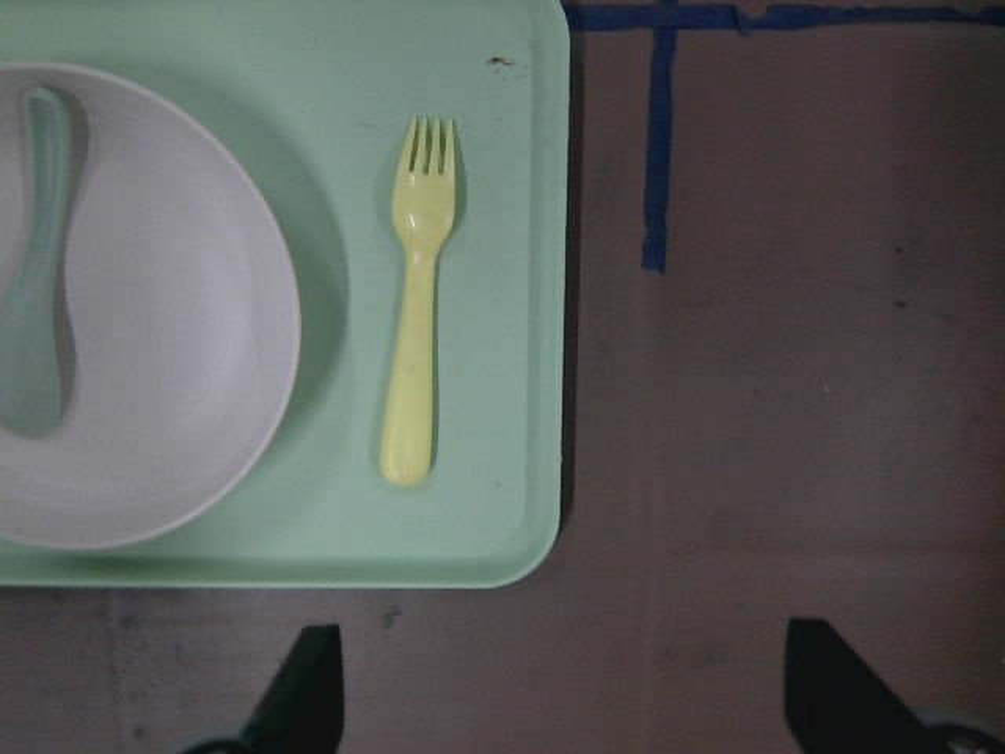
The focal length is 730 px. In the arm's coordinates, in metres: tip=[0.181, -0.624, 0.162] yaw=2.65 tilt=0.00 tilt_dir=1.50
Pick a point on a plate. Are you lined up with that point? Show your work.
Plate: pixel (179, 283)
Going straight down, the gripper lands at: (535, 468)
Error right in the picture ≈ -0.150 m
Error up in the picture ≈ 0.086 m
Picture right, in the arm's axes = (cos(yaw), sin(yaw)) = (cos(2.65), sin(2.65)) = (-0.882, 0.472)
Picture up, in the arm's axes = (-sin(yaw), cos(yaw)) = (-0.472, -0.882)
Move = error right × picture right + error up × picture up = -0.150 × (-0.882, 0.472) + 0.086 × (-0.472, -0.882) = (0.092, -0.147) m
Target = tip + move = (0.181, -0.624) + (0.092, -0.147) = (0.273, -0.771) m
Distance to move = √(0.092² + (-0.147)²) = 0.173 m
Lined up (within 0.02 m)? 0.173 ≥ 0.02, so no
